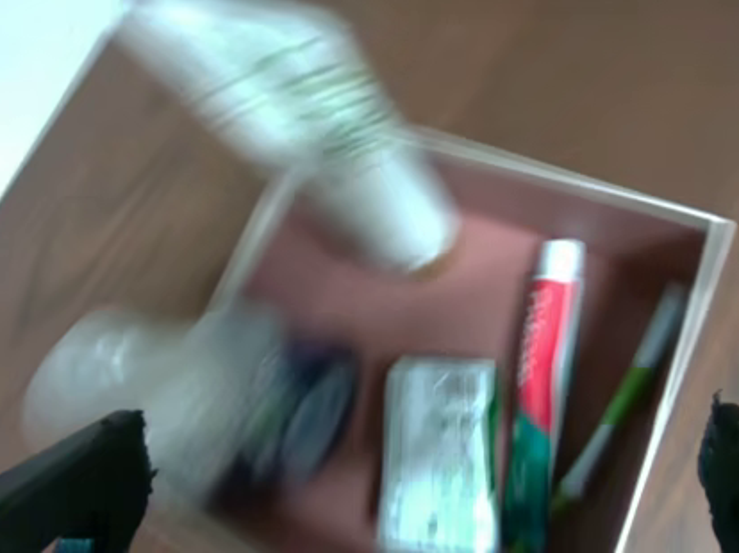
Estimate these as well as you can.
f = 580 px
- After a vertical flip of this frame, where would the container located at [655, 241] appear: left or right?
A) right B) left
- A
- To move the toothpaste tube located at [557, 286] toward the middle of the image, do I slide it left or right?
A) right B) left
- B
